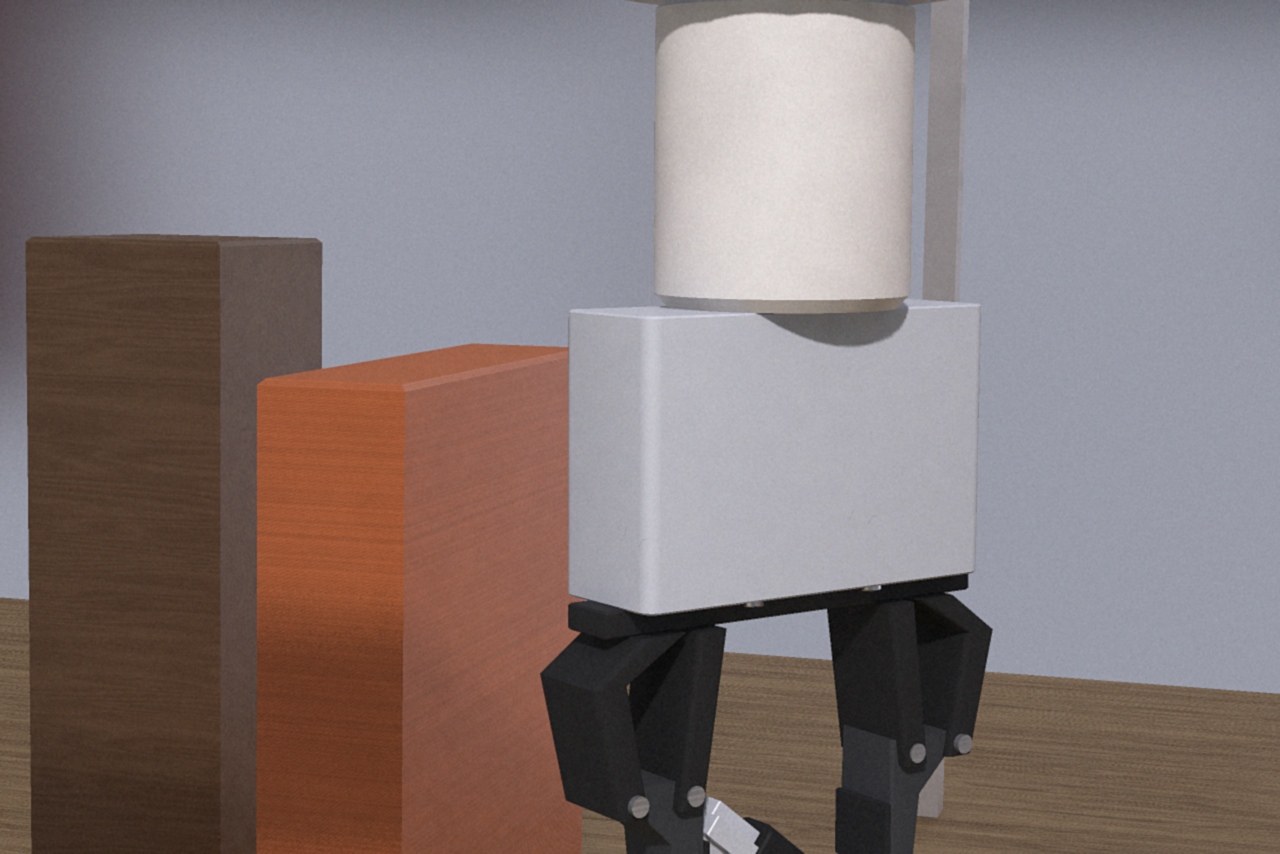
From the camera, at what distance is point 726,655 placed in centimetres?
476.5

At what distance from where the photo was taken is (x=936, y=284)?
11.339 ft

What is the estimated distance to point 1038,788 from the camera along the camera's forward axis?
147.06 inches

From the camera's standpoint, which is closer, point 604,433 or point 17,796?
point 604,433

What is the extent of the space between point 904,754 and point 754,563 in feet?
0.231

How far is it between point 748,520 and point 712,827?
71 mm

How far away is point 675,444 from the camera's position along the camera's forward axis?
0.473 meters

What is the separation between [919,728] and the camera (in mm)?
527

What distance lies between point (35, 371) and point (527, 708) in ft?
1.845

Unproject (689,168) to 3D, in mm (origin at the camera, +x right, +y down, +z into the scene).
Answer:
(11, -55, 484)

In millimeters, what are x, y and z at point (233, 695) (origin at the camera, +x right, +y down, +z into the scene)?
(-341, 225, 1898)

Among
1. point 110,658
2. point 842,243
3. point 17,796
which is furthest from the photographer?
point 17,796

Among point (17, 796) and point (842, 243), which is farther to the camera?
point (17, 796)

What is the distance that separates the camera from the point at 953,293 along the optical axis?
11.320 feet

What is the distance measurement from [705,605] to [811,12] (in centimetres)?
12.7

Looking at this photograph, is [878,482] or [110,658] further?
[110,658]

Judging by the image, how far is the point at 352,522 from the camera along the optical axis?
4.550 ft

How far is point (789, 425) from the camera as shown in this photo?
0.490 m

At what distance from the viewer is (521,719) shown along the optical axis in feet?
5.287

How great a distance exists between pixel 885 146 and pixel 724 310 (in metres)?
0.049

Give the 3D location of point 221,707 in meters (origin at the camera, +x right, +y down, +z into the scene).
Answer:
(-0.347, 0.233, 1.877)

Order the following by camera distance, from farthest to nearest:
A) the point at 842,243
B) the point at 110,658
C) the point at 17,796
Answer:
1. the point at 17,796
2. the point at 110,658
3. the point at 842,243

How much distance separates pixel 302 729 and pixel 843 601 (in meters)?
0.941
